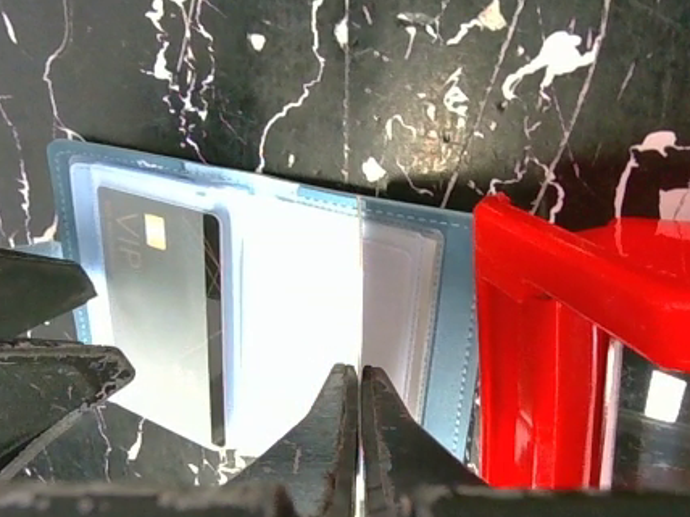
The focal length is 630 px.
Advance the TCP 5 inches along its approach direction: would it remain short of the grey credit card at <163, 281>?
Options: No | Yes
No
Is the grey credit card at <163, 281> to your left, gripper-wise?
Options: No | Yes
Yes
